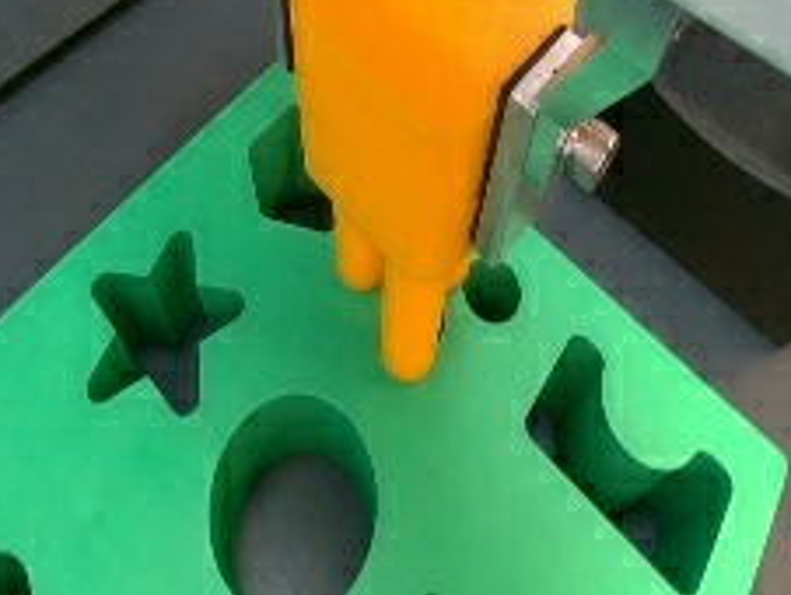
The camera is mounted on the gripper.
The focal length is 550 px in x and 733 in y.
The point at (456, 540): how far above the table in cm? 4.8cm
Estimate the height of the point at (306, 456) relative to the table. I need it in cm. 0.0cm
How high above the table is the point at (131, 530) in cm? 4.7cm
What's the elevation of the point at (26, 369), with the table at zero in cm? 4.8cm
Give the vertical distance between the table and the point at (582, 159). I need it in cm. 14.2cm
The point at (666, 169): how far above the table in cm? 3.4cm
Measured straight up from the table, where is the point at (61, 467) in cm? 4.8cm
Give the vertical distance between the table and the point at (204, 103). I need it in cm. 0.0cm
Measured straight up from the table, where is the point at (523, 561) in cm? 4.8cm
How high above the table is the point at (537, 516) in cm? 4.8cm
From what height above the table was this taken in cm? 22.5cm
